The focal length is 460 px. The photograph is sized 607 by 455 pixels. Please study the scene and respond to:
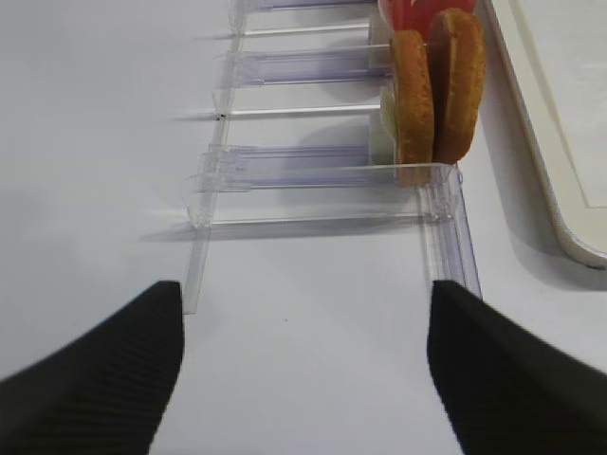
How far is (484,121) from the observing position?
0.36 m

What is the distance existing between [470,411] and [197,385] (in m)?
0.21

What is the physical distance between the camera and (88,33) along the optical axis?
47.6 cm

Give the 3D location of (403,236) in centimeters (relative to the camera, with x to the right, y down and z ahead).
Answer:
(6.7, 2.1, 31.2)

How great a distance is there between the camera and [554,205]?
0.981 ft

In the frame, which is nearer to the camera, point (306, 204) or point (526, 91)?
point (306, 204)

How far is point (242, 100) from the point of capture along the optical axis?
0.40m

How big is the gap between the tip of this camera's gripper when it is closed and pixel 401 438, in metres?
0.16

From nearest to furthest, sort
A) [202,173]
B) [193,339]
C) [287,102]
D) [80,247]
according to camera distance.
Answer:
[193,339] < [80,247] < [202,173] < [287,102]

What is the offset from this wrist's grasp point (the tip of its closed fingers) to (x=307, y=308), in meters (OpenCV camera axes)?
(0.001, 0.036, 0.168)

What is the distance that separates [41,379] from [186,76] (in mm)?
387

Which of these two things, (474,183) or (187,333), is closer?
(187,333)

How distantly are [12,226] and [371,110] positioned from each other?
0.29 metres

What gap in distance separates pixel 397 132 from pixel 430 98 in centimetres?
3.0

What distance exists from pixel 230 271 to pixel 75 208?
0.449 ft

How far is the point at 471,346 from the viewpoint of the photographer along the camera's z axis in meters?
0.09

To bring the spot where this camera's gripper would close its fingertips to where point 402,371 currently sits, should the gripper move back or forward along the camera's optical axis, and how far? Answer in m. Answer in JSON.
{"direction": "forward", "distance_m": 0.143}

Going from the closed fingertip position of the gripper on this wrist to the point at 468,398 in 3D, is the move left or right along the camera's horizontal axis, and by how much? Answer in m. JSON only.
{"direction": "right", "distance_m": 0.033}

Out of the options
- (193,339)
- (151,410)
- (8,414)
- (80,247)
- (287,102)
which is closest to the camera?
(8,414)

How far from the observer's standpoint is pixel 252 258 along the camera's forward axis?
31.3cm

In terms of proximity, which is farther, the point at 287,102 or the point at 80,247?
the point at 287,102

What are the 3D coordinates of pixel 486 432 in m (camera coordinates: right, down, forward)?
(0.034, 0.043, 0.088)

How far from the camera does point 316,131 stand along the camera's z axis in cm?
37.4

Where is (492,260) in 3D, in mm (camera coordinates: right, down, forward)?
(120, 35, 298)

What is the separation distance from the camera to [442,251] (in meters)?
0.30

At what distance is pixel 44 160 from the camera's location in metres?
0.38

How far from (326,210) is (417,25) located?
17.0 centimetres
